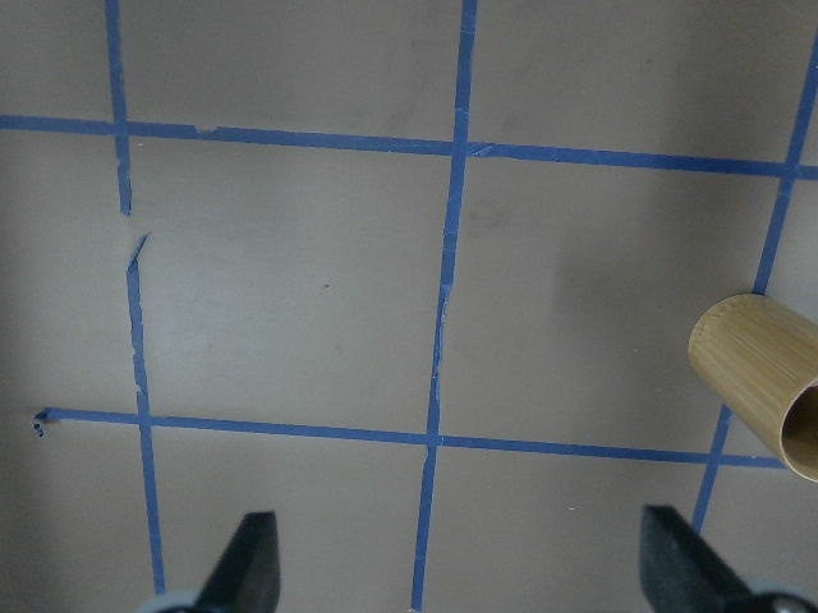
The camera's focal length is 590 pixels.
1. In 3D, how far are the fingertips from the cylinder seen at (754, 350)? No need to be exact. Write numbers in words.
Twelve inches
